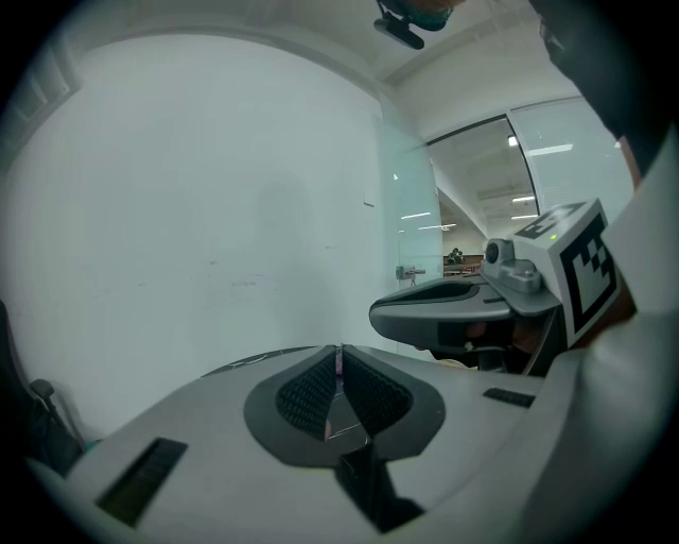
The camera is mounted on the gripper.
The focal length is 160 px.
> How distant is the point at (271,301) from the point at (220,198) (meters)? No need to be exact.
approximately 0.43 m
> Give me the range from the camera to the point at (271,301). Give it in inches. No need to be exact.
approximately 23 in
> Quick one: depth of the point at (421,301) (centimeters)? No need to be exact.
approximately 12 cm
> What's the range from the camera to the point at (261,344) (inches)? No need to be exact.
approximately 22 in
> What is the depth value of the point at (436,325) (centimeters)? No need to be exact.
approximately 9 cm
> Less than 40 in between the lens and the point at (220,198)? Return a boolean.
true
